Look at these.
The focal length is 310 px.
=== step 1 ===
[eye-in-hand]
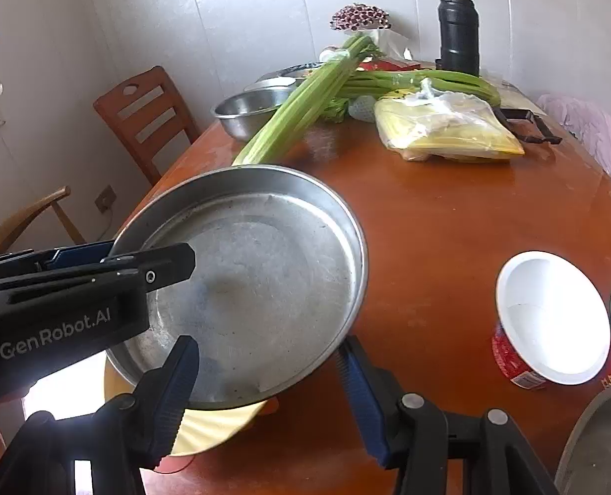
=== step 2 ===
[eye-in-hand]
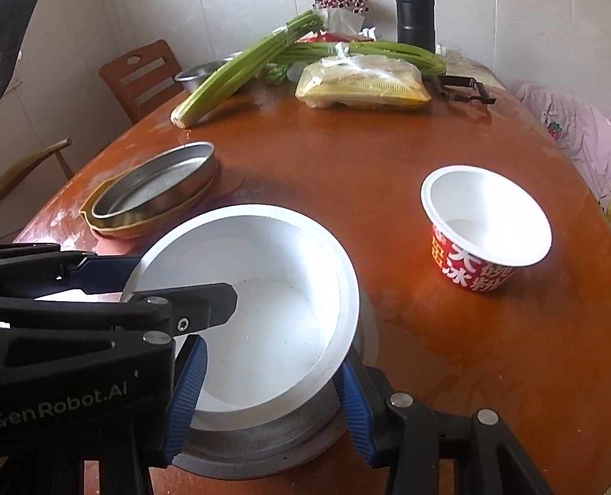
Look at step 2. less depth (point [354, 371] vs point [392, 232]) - Point [354, 371]
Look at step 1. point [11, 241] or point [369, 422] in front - Point [369, 422]
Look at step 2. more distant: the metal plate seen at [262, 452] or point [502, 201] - Point [502, 201]
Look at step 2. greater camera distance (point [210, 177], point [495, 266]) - Point [210, 177]
